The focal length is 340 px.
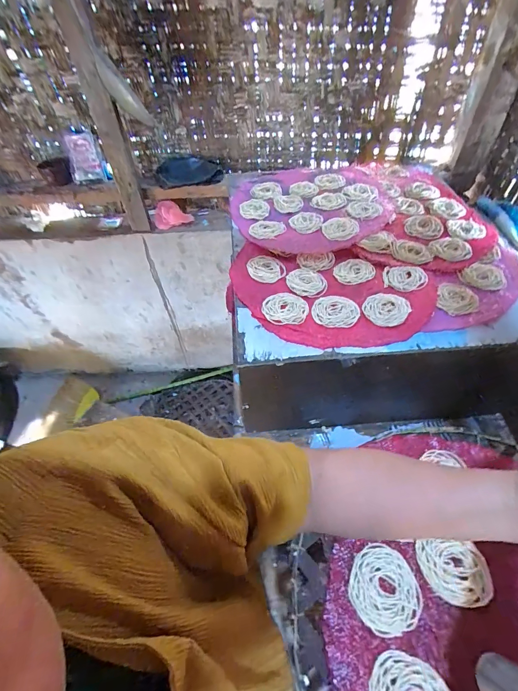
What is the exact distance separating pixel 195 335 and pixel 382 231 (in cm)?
99.9

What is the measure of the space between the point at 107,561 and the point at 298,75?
115.2 centimetres

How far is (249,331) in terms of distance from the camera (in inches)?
20.56

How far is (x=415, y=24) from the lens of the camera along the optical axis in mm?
837

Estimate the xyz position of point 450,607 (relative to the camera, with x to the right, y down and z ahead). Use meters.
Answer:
(0.193, 0.264, 0.338)

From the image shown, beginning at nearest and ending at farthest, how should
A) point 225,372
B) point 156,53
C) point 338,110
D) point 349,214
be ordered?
point 349,214
point 156,53
point 338,110
point 225,372

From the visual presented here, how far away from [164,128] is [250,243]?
0.607 meters

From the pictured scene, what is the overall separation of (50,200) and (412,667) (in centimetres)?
129.9

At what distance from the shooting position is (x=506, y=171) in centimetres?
92.4

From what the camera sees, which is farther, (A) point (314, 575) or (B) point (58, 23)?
(B) point (58, 23)

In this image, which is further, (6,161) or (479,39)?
(6,161)

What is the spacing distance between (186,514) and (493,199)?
1.193 meters

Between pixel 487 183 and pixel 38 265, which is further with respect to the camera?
pixel 38 265

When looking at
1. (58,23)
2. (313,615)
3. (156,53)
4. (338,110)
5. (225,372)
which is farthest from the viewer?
(225,372)

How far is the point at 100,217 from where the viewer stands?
3.738 ft

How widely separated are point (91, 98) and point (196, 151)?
0.986 feet

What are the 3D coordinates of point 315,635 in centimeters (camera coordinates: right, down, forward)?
(5.4, 27.8, 32.1)

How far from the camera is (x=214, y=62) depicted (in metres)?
0.879

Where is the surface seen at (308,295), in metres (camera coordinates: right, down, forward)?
(0.085, -0.085, 0.572)

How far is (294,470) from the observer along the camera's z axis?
29.9 centimetres

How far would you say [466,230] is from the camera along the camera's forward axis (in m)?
0.671

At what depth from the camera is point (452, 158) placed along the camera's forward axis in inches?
39.65

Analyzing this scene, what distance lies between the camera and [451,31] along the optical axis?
0.837 meters
